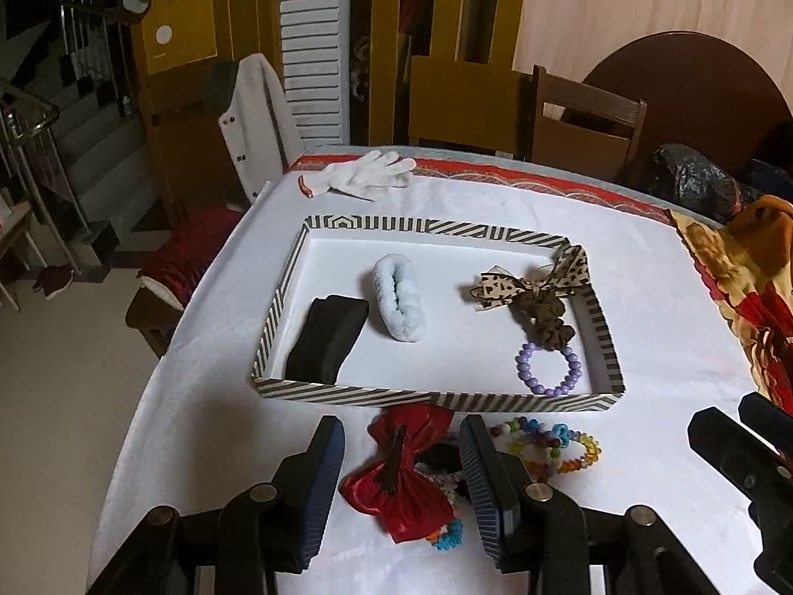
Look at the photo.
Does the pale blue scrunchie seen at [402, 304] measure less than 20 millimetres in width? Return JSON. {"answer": false}
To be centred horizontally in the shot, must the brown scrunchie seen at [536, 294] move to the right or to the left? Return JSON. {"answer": "left"}
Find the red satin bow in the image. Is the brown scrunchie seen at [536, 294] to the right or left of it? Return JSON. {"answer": "right"}
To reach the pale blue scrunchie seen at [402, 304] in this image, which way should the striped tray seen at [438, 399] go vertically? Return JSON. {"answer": "up"}
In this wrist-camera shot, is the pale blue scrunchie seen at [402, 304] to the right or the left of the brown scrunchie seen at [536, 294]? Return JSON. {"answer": "left"}
